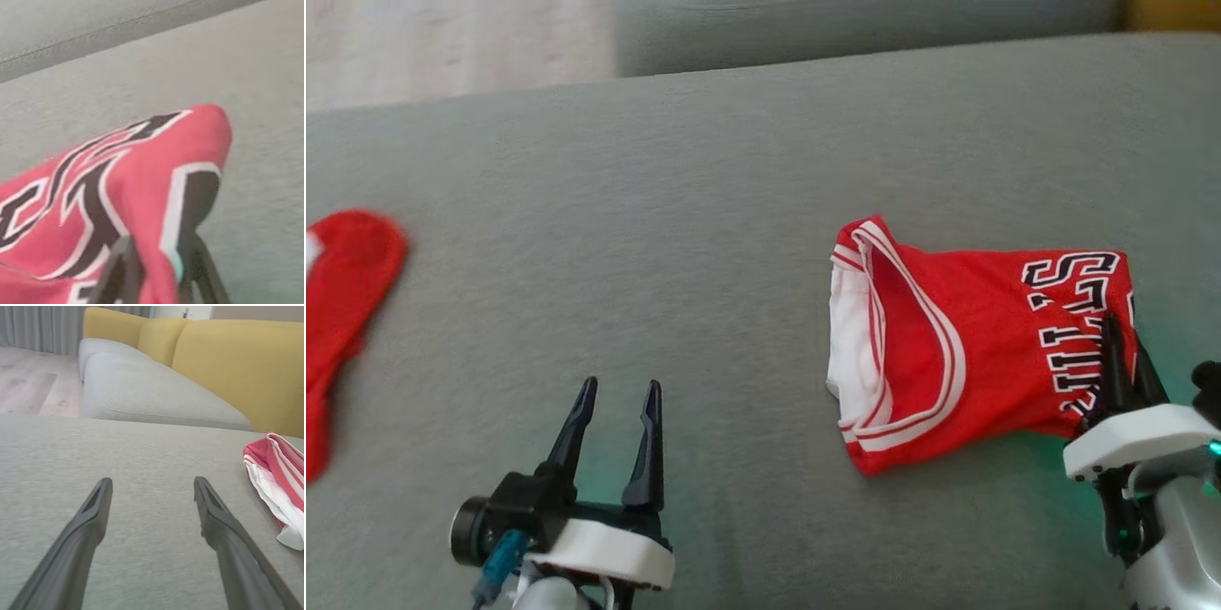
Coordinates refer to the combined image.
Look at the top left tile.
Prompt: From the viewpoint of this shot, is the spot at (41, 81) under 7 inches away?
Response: No.

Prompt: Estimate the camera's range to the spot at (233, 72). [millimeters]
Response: 280 millimeters.

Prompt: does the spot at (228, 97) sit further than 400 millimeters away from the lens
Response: No.

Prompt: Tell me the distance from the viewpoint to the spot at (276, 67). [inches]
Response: 11 inches.

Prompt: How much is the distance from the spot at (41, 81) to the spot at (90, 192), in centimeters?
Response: 25 centimeters.

